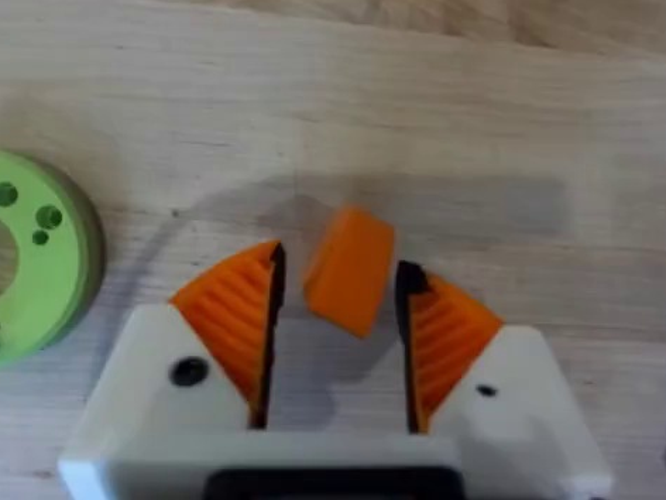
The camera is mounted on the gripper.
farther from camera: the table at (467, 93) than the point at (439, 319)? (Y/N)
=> Y
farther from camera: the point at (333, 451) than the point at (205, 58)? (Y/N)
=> N
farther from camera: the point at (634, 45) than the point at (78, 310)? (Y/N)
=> Y
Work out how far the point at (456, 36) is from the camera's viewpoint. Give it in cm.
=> About 24.0 cm
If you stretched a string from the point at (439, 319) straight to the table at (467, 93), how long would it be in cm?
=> About 12.5 cm
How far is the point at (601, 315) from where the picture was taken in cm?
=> About 25.0 cm
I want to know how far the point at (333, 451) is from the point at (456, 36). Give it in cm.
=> About 20.1 cm
